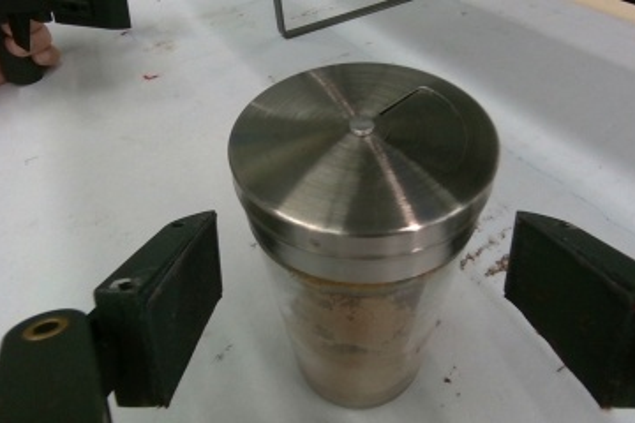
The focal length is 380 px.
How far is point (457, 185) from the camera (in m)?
0.06
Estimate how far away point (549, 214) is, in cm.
18.2
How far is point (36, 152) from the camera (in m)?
0.24
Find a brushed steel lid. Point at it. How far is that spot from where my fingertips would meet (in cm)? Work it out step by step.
Where the fingertips would meet: pixel (357, 240), depth ≈ 11.2 cm
Brushed steel lid: pixel (366, 147), depth ≈ 6.8 cm
Ahead = object depth − fingertip depth = 6.8 − 11.2 = -4.4 cm
Right of the fingertips ≈ -0.2 cm
Down from the fingertips ≈ -2.0 cm
Total distance = √(ahead² + right² + down²) = √((-4.4)² + (-0.2)² + (-2.0)²) = 4.8 cm
